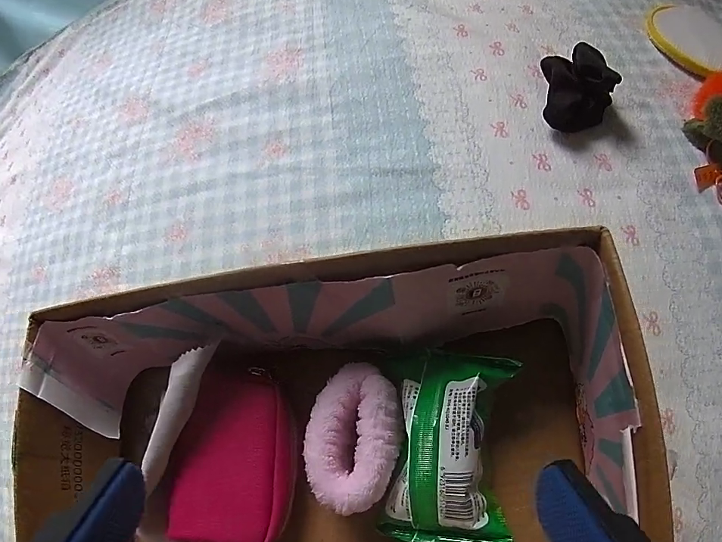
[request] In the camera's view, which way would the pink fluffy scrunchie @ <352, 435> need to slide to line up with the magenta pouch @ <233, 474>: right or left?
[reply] left
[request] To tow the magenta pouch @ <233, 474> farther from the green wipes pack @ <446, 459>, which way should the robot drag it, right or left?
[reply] left
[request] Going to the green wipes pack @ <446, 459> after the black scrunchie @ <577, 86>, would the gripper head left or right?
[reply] left
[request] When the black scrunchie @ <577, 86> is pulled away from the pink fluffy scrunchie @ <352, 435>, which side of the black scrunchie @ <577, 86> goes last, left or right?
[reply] left
